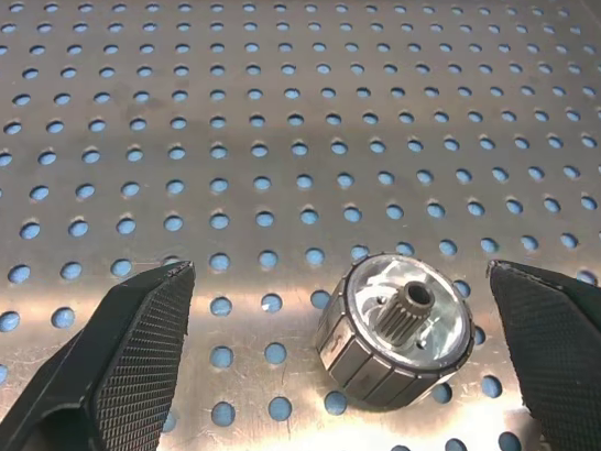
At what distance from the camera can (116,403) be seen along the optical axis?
0.063 m

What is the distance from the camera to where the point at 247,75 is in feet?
0.765

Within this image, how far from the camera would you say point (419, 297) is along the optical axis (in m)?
0.130

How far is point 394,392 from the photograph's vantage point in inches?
5.21

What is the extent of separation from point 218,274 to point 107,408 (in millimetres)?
112

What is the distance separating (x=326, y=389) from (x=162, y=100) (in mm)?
158

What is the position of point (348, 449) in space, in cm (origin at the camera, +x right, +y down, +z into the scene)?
(1.6, 7.4, 14.5)

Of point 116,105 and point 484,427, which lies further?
point 116,105

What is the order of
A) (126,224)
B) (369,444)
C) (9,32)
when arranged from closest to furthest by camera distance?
(369,444)
(126,224)
(9,32)

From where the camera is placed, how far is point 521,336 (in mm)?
92

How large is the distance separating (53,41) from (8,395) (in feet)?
0.621

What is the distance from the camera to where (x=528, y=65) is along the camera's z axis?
10.44 inches

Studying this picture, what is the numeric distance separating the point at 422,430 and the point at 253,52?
7.99 inches

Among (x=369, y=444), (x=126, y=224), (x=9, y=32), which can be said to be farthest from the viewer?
(x=9, y=32)

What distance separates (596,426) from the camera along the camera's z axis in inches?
2.71

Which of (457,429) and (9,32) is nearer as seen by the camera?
(457,429)

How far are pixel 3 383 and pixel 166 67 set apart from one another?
166 mm

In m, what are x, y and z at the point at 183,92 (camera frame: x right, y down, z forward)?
(-0.061, -0.069, 0.224)

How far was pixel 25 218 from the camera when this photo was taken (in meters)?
0.177

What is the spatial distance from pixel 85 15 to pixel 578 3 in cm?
32.7

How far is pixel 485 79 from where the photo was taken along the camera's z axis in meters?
0.252

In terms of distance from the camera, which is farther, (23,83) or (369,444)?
(23,83)

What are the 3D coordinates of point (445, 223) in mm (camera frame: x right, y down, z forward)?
(64, -1, 196)
